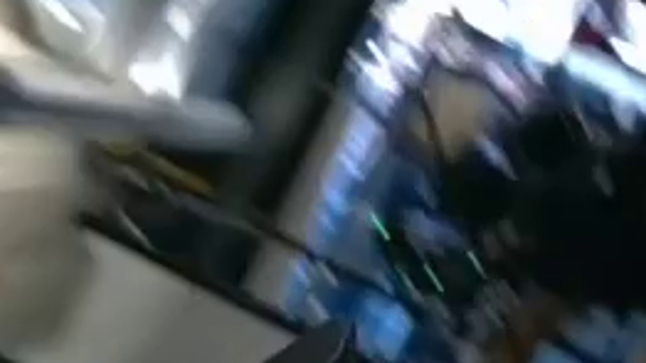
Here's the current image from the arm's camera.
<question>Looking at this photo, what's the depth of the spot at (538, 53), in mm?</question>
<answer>3369 mm</answer>
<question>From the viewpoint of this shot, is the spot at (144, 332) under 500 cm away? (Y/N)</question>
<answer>Y</answer>
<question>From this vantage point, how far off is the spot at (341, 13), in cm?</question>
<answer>357.3 cm</answer>
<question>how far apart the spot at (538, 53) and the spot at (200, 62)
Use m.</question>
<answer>1.392 m</answer>
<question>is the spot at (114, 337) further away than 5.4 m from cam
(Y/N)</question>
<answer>N</answer>
